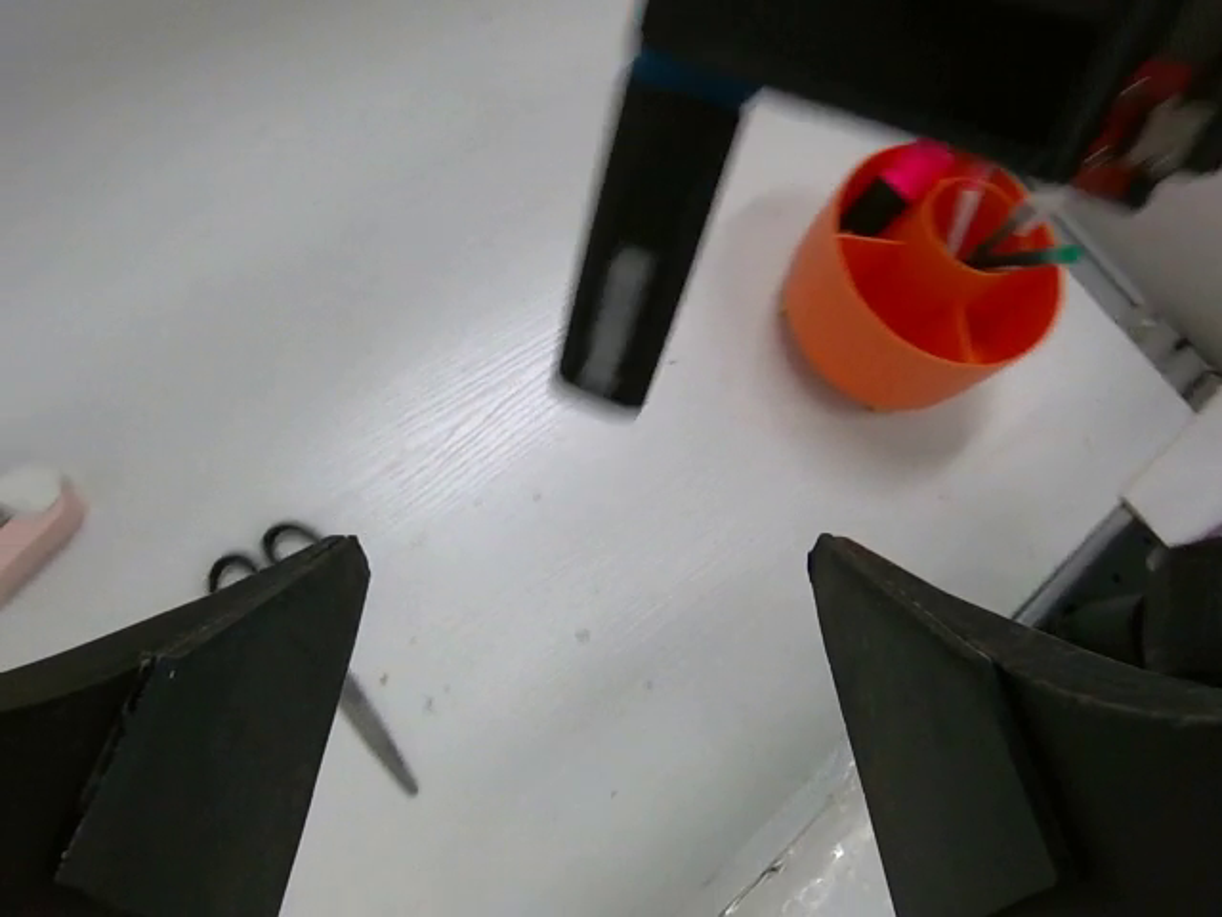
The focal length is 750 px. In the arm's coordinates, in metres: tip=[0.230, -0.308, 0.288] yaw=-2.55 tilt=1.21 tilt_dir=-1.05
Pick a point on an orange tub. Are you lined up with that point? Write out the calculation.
Orange tub: at (917, 308)
Going straight down, the gripper lands at: (508, 654)
Error right in the picture ~ 0.224 m
Error up in the picture ~ 0.192 m
Picture right, in the arm's axes = (cos(yaw), sin(yaw)) = (cos(-2.55), sin(-2.55)) = (-0.830, -0.558)
Picture up, in the arm's axes = (-sin(yaw), cos(yaw)) = (0.558, -0.830)
Move = error right * picture right + error up * picture up = 0.224 * (-0.830, -0.558) + 0.192 * (0.558, -0.830) = (-0.079, -0.284) m
New position = tip + move = (0.230, -0.308) + (-0.079, -0.284) = (0.151, -0.592) m
Distance to move = sqrt((-0.079)**2 + (-0.284)**2) = 0.295 m
Lined up (within 0.02 m)? 0.295 >= 0.02, so no
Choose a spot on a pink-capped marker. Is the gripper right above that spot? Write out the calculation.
Pink-capped marker: at (907, 182)
Going straight down, the gripper lands at: (508, 654)
Error right in the picture ~ 0.217 m
Error up in the picture ~ 0.266 m
Picture right, in the arm's axes = (cos(yaw), sin(yaw)) = (cos(-2.55), sin(-2.55)) = (-0.830, -0.558)
Picture up, in the arm's axes = (-sin(yaw), cos(yaw)) = (0.558, -0.830)
Move = error right * picture right + error up * picture up = 0.217 * (-0.830, -0.558) + 0.266 * (0.558, -0.830) = (-0.032, -0.342) m
New position = tip + move = (0.230, -0.308) + (-0.032, -0.342) = (0.198, -0.650) m
Distance to move = sqrt((-0.032)**2 + (-0.342)**2) = 0.343 m
Lined up (within 0.02 m)? 0.343 >= 0.02, so no
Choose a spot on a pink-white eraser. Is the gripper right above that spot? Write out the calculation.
Pink-white eraser: at (29, 520)
Going straight down, the gripper lands at: (508, 654)
Error right in the picture ~ -0.234 m
Error up in the picture ~ 0.059 m
Picture right, in the arm's axes = (cos(yaw), sin(yaw)) = (cos(-2.55), sin(-2.55)) = (-0.830, -0.558)
Picture up, in the arm's axes = (-sin(yaw), cos(yaw)) = (0.558, -0.830)
Move = error right * picture right + error up * picture up = -0.234 * (-0.830, -0.558) + 0.059 * (0.558, -0.830) = (0.227, 0.082) m
New position = tip + move = (0.230, -0.308) + (0.227, 0.082) = (0.457, -0.226) m
Distance to move = sqrt(0.227**2 + 0.082**2) = 0.241 m
Lined up (within 0.02 m)? 0.241 >= 0.02, so no
